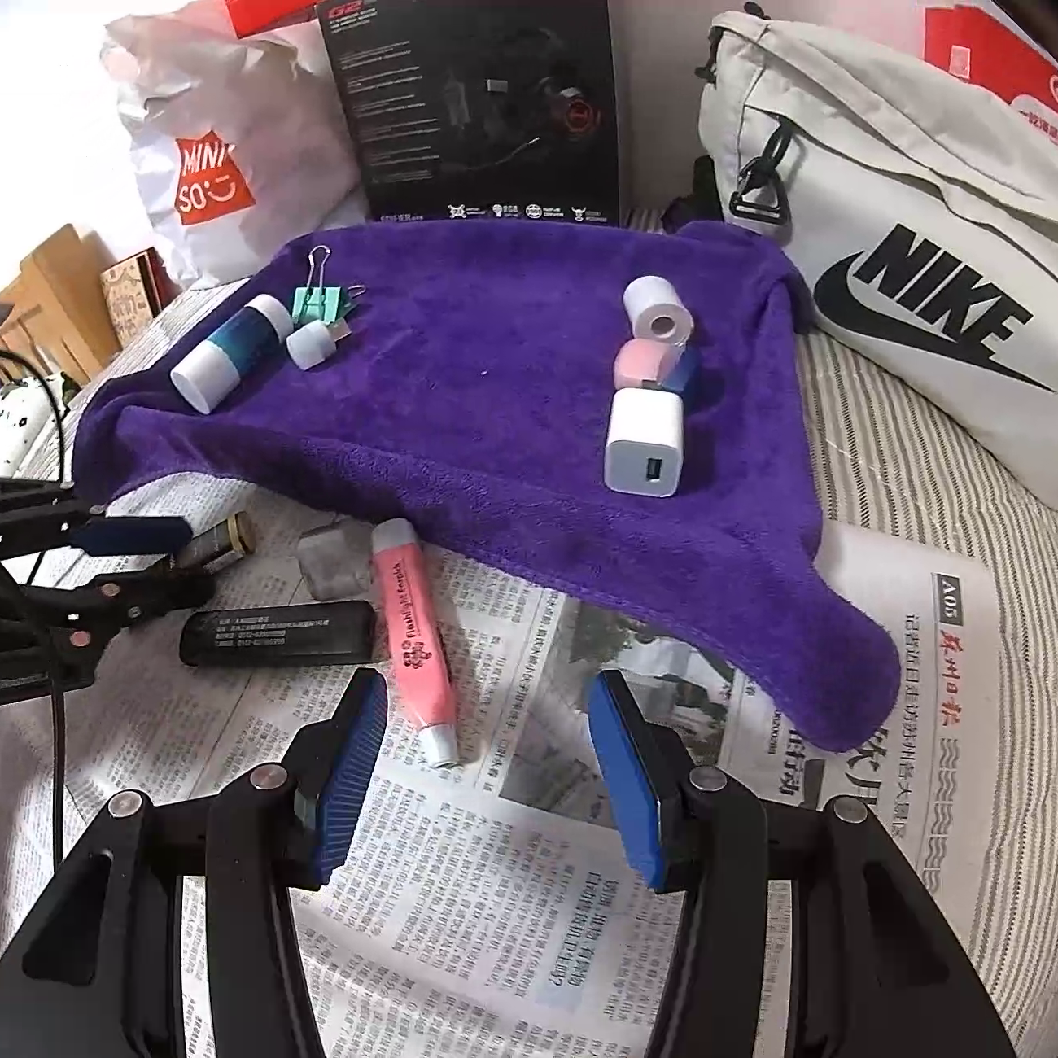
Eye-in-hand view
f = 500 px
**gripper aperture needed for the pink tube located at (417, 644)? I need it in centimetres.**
1.7 cm

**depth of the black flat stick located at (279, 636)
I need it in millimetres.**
159 mm

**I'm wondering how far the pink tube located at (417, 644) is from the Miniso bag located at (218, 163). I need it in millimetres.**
378 mm

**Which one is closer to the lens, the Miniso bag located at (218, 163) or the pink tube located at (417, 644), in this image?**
the pink tube

